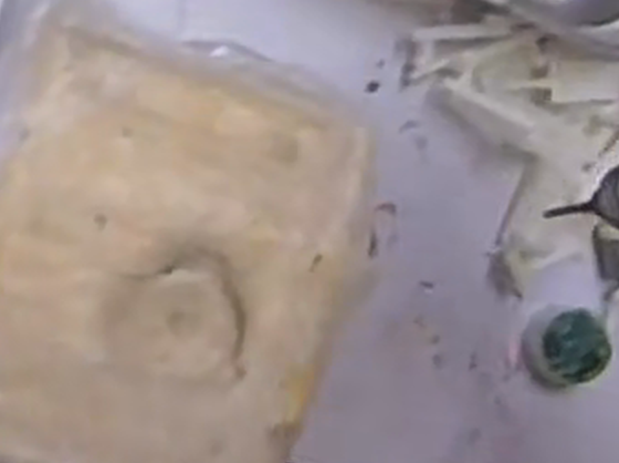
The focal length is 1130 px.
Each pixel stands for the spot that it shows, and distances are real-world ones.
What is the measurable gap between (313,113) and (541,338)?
0.151 m

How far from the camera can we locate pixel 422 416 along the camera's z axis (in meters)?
0.520

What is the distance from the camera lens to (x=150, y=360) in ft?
1.528

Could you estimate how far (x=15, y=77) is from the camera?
423mm

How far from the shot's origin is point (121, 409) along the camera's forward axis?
0.451 m

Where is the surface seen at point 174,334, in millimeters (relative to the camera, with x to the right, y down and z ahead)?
(-56, 43, 469)

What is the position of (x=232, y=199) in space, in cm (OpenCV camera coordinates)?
(-3.1, -1.3, 45.9)

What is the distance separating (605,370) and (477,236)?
8.2 cm

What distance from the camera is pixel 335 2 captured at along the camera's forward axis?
0.489 m

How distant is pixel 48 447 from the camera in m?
0.435

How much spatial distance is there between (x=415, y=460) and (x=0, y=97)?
243mm

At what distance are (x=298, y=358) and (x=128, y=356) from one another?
0.229 ft

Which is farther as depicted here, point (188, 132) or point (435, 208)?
point (435, 208)

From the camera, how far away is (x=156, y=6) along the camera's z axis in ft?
1.547

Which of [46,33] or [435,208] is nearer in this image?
[46,33]

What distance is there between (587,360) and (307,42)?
185mm

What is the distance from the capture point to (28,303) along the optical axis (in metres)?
0.439

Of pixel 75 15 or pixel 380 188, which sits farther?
pixel 380 188

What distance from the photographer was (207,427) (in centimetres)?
46.6

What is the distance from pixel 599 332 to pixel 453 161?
0.097 m

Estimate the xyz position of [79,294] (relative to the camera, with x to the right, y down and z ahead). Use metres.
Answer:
(-0.092, 0.026, 0.447)
